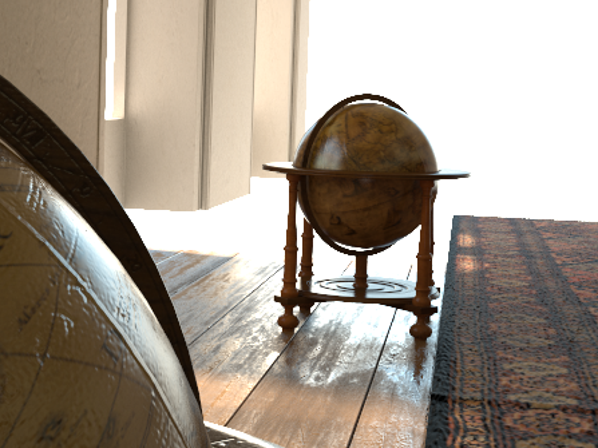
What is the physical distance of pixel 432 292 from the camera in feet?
24.3

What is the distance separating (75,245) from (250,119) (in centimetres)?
1735

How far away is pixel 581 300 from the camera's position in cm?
877

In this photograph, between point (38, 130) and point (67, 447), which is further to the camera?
point (38, 130)

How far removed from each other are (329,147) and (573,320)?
207cm

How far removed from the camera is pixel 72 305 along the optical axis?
725 millimetres

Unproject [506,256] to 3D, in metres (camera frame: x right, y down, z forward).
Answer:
(1.91, 0.29, 11.29)

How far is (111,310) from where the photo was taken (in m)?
0.77

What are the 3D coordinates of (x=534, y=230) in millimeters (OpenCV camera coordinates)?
(2664, 69, 13895)

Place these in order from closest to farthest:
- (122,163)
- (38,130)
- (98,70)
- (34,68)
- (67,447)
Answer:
1. (67,447)
2. (38,130)
3. (34,68)
4. (98,70)
5. (122,163)

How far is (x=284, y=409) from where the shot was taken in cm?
532

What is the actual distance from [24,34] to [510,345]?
4126mm

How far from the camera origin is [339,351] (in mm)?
6667

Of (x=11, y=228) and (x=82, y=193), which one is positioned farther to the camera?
(x=82, y=193)

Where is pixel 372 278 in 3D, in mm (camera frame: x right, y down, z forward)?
(473, 356, 7861)

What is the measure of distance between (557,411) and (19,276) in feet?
16.3

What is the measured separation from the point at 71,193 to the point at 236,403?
445cm

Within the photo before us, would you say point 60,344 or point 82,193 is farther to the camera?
point 82,193

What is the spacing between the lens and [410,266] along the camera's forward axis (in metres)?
10.4

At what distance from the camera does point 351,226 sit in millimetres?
7153

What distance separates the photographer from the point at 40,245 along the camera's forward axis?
739 millimetres

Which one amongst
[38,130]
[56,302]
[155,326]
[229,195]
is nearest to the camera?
[56,302]

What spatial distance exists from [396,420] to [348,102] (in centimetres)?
261
